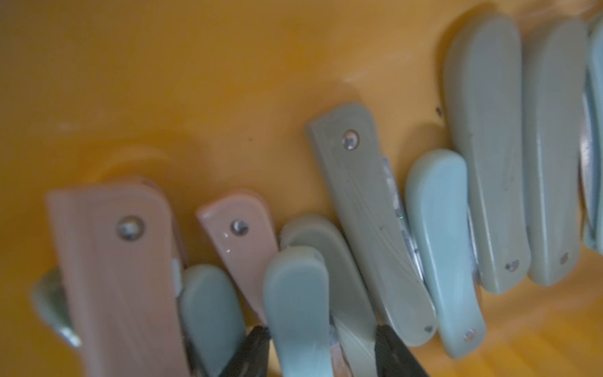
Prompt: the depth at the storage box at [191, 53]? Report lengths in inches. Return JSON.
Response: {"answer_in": 2.7}

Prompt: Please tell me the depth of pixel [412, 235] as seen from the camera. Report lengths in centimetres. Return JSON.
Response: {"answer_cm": 8.4}

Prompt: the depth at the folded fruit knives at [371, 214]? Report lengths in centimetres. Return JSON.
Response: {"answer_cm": 7.7}

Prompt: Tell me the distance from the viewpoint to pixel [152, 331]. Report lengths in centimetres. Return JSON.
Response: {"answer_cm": 6.3}

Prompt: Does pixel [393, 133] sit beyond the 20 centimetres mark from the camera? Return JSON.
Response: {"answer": false}

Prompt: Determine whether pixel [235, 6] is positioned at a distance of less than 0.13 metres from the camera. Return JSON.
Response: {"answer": true}

